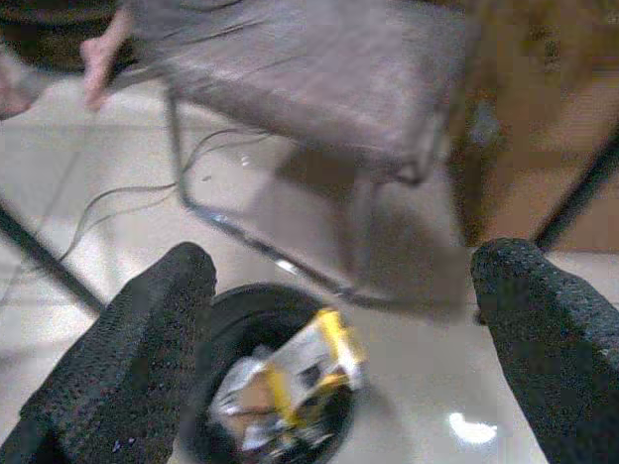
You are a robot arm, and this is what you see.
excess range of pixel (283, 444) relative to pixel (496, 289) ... 46.7 centimetres.
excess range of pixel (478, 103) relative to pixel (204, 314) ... 74.3 centimetres.
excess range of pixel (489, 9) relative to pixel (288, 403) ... 23.8 centimetres.
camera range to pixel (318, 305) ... 54.5 centimetres.
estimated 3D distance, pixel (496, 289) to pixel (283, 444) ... 55.2 centimetres.
